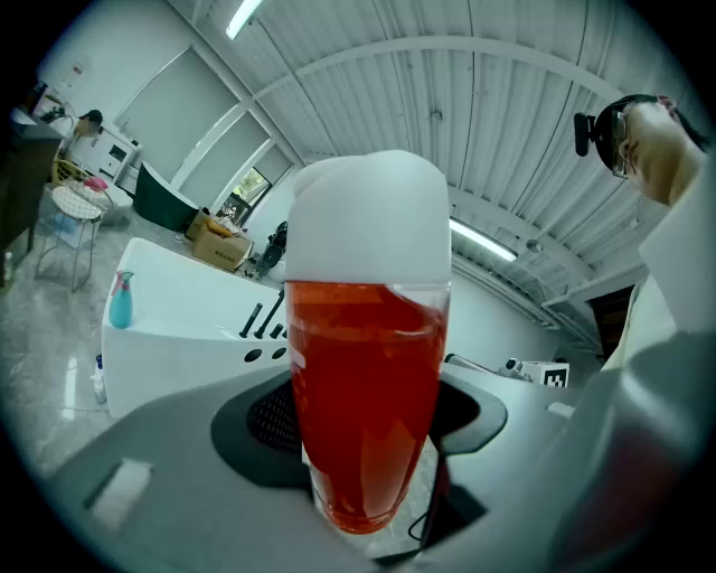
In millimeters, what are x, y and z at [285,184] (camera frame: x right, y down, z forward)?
(-1790, -2377, 3463)

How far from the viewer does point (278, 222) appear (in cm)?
386.8

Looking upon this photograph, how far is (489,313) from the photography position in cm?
291.6

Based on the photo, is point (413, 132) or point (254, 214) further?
point (254, 214)

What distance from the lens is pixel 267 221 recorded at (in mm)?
3651

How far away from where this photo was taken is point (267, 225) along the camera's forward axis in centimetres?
370.0

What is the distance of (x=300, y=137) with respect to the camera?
267.5 centimetres

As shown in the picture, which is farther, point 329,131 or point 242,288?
point 329,131

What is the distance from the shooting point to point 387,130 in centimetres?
166.6

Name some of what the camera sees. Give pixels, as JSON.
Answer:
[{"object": "bottle", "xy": [366, 392]}]

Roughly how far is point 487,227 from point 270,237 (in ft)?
12.577

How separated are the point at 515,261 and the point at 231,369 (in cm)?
365.4

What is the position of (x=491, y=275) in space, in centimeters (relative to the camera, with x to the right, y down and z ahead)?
(244.8, -15.6, 271.3)

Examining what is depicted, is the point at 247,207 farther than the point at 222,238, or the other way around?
the point at 247,207

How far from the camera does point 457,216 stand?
2.383m

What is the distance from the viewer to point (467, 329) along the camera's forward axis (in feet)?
9.785

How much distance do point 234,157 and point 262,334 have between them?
366.8cm

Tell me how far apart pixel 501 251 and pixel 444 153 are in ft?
4.607
